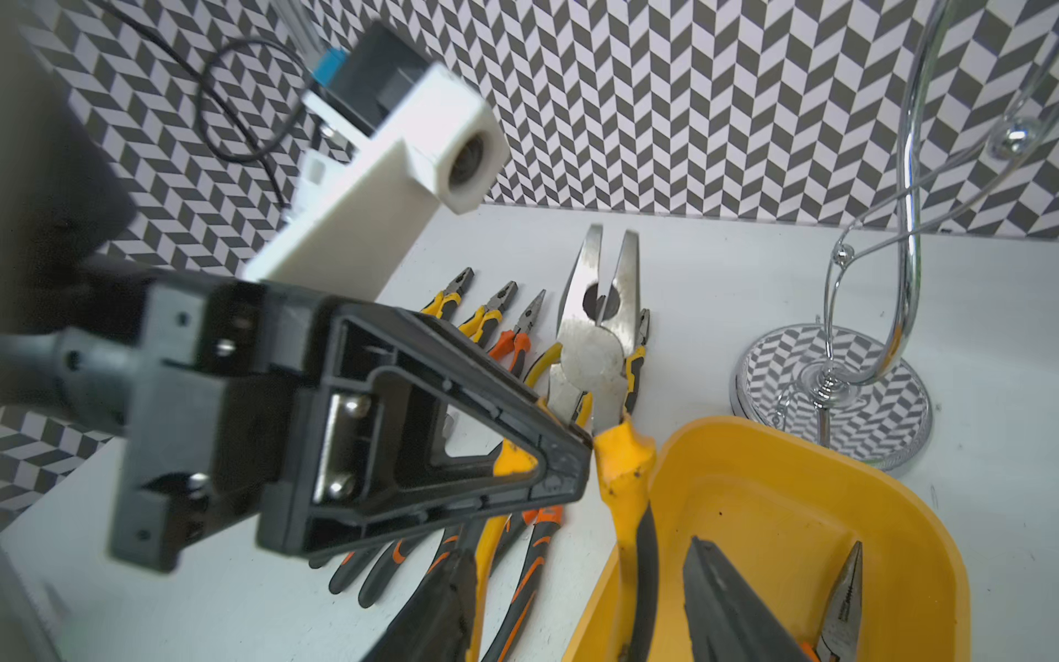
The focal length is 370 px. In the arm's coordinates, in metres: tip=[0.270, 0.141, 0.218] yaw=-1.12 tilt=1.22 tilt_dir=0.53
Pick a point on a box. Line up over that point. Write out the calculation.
Box: at (802, 503)
Where the gripper would land: (618, 651)
Error right in the picture ≈ 0.139 m
Error up in the picture ≈ 0.075 m
Picture right, in the arm's axes = (cos(yaw), sin(yaw)) = (cos(-1.12), sin(-1.12)) = (0.436, -0.900)
Picture up, in the arm's axes = (-sin(yaw), cos(yaw)) = (0.900, 0.436)
Move = error right × picture right + error up × picture up = 0.139 × (0.436, -0.900) + 0.075 × (0.900, 0.436) = (0.128, -0.092) m
Goal = tip + move = (0.270, 0.141) + (0.128, -0.092) = (0.398, 0.049) m
Distance to move = √(0.128² + (-0.092)²) = 0.158 m
Lined up before the move (within 0.02 m)? 0.158 ≥ 0.02, so no
